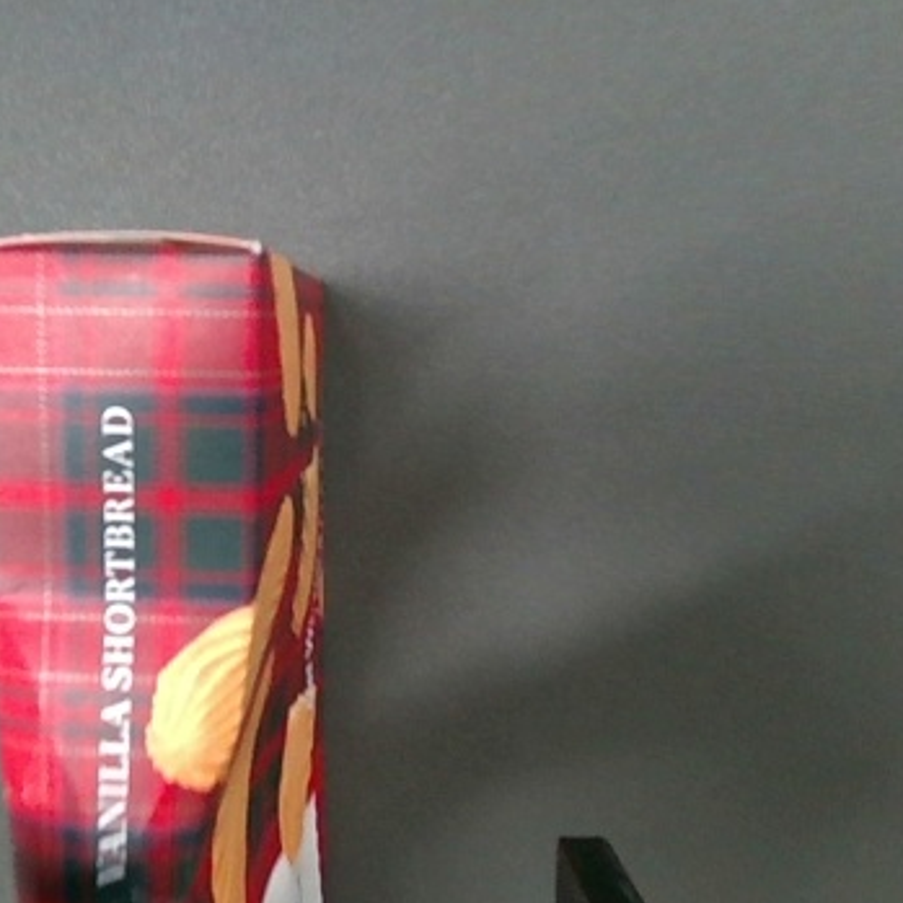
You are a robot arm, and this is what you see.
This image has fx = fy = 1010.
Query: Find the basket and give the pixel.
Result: This photo doesn't show any basket.
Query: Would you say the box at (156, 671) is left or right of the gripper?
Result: Hmm, left.
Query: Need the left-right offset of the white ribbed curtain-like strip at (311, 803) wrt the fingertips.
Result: The camera can't see the white ribbed curtain-like strip from here.
